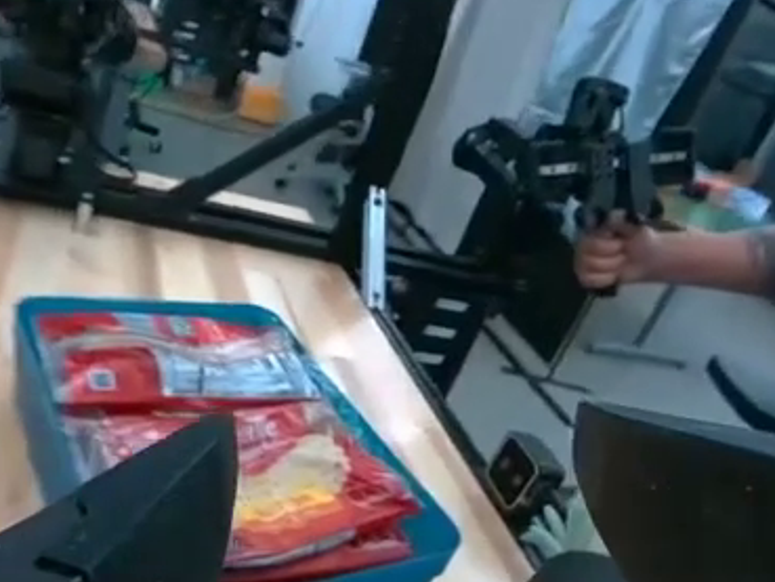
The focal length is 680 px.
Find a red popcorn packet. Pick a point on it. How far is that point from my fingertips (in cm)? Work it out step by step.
Where the fingertips would meet: at (402, 438), depth ≈ 11.0 cm
Red popcorn packet: at (145, 362), depth ≈ 39.0 cm
Ahead = object depth − fingertip depth = 39.0 − 11.0 = 28.0 cm
Right of the fingertips ≈ -12.1 cm
Down from the fingertips ≈ 0.6 cm
Distance = √(ahead² + right² + down²) = √(28.0² + (-12.1)² + 0.6²) = 30.5 cm
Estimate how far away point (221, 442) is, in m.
0.098
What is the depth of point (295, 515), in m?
0.330
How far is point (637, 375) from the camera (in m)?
3.132
